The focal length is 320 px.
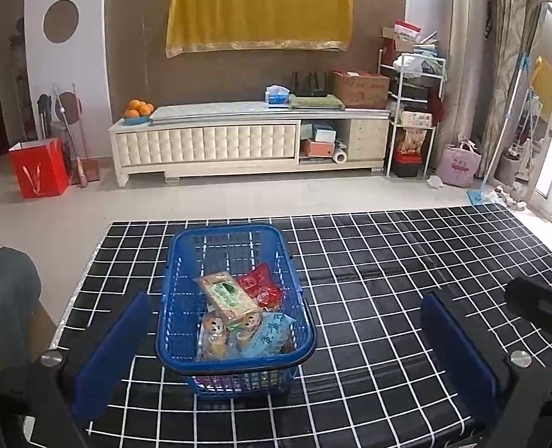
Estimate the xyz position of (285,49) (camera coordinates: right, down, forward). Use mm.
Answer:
(53, -1078, 1754)

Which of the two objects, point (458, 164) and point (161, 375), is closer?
point (161, 375)

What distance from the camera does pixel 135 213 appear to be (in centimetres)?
153.6

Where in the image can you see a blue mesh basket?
(228, 244)

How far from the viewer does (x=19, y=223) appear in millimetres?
1396

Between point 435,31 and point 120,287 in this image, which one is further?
point 435,31

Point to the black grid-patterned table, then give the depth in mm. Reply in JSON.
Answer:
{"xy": [409, 264], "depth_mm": 603}

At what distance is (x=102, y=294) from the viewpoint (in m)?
0.513

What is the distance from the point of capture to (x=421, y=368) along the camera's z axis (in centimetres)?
40.1

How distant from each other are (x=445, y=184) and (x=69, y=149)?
2.517 metres

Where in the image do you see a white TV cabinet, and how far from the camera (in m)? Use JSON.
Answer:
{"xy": [249, 145], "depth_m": 1.757}

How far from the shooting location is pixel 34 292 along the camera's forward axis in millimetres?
640

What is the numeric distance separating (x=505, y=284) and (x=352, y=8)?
5.877 ft

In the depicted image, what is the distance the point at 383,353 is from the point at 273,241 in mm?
244

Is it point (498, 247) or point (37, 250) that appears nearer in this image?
point (498, 247)

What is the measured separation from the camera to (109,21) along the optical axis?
4.930ft

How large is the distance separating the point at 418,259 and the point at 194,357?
473 mm

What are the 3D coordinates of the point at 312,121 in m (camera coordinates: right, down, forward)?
(0.212, -0.598, 1.785)

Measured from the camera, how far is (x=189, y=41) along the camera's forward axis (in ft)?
5.245

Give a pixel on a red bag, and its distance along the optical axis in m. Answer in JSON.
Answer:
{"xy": [39, 169], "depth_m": 1.532}

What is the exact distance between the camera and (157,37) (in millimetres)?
1619
